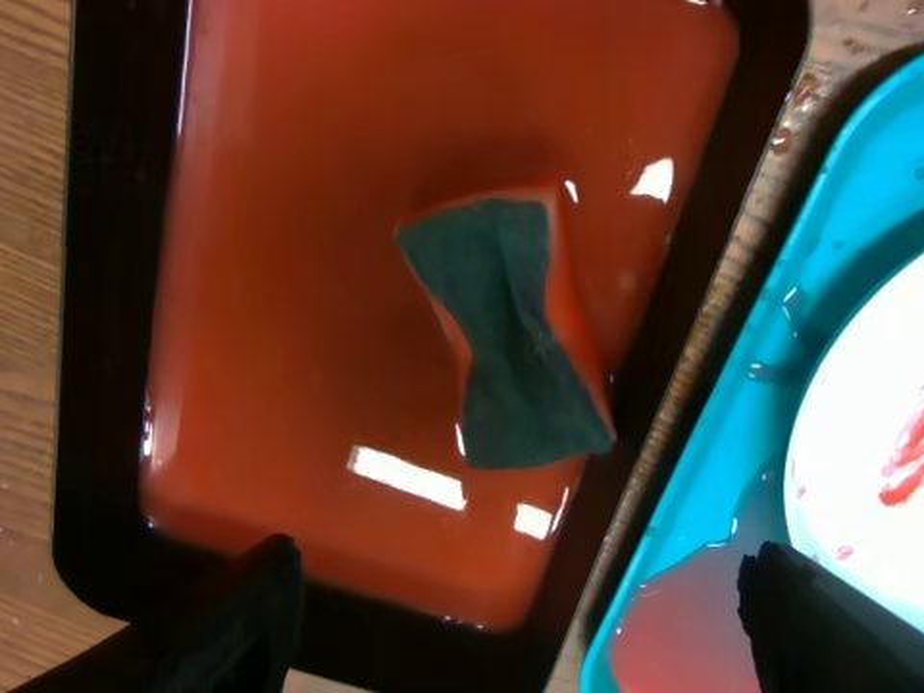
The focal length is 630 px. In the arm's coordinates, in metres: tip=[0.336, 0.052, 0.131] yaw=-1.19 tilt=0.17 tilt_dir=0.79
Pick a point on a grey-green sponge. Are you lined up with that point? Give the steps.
Grey-green sponge: at (507, 347)
Spot straight below the gripper: (545, 353)
Error right in the image ≈ -0.013 m
Error up in the image ≈ 0.001 m
Image right, in the arm's axes = (cos(yaw), sin(yaw)) = (cos(-1.19), sin(-1.19)) = (0.372, -0.928)
Image up, in the arm's axes = (-sin(yaw), cos(yaw)) = (0.928, 0.372)
Move = error right × image right + error up × image up = -0.013 × (0.372, -0.928) + 0.001 × (0.928, 0.372) = (-0.004, 0.012) m
New position = tip + move = (0.336, 0.052) + (-0.004, 0.012) = (0.332, 0.064) m
Length of the move = √((-0.004)² + 0.012²) = 0.013 m
Lined up (within 0.02 m)? 0.013 < 0.02, so yes
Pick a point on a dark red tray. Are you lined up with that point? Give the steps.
Dark red tray: at (293, 193)
Spot straight below the gripper: (545, 353)
Error right in the image ≈ -0.089 m
Error up in the image ≈ 0.046 m
Image right, in the arm's axes = (cos(yaw), sin(yaw)) = (cos(-1.19), sin(-1.19)) = (0.372, -0.928)
Image up, in the arm's axes = (-sin(yaw), cos(yaw)) = (0.928, 0.372)
Move = error right × image right + error up × image up = -0.089 × (0.372, -0.928) + 0.046 × (0.928, 0.372) = (0.010, 0.100) m
New position = tip + move = (0.336, 0.052) + (0.010, 0.100) = (0.346, 0.152) m
Length of the move = √(0.010² + 0.100²) = 0.100 m
Lined up (within 0.02 m)? 0.100 ≥ 0.02, so no
